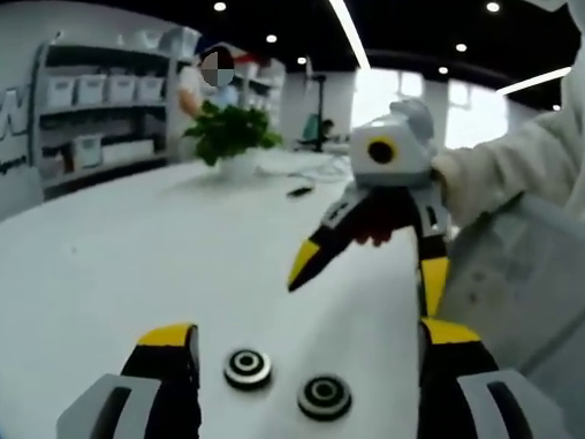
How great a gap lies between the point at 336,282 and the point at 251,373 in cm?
19.4

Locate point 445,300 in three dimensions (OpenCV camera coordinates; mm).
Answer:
(208, 113, 277)

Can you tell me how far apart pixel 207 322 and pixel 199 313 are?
0.060ft

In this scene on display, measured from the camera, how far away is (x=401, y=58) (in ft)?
12.67

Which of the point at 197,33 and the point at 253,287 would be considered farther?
the point at 197,33

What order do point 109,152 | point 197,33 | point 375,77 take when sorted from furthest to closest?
point 375,77, point 197,33, point 109,152

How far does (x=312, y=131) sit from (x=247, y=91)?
1.89 metres

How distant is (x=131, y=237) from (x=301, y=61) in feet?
17.82

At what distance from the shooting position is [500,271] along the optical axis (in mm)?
201

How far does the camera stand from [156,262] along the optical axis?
35.7 centimetres

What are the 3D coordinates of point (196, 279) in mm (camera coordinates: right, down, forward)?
(-139, 87, 328)

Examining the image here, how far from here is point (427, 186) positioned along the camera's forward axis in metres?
0.21

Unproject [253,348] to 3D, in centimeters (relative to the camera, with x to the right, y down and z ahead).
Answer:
(-3.7, 11.9, 20.3)

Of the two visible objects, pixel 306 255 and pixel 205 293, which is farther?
pixel 205 293

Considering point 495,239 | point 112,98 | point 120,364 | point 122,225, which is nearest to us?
point 120,364

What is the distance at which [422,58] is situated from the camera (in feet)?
10.97

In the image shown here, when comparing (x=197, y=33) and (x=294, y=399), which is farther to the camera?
(x=197, y=33)

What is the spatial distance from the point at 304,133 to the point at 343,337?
207.7 centimetres

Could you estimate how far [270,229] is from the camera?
0.51 metres

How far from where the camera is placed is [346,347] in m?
0.23

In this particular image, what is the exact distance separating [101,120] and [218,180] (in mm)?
2117

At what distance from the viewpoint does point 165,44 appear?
6.263ft

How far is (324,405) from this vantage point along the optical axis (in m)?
0.15
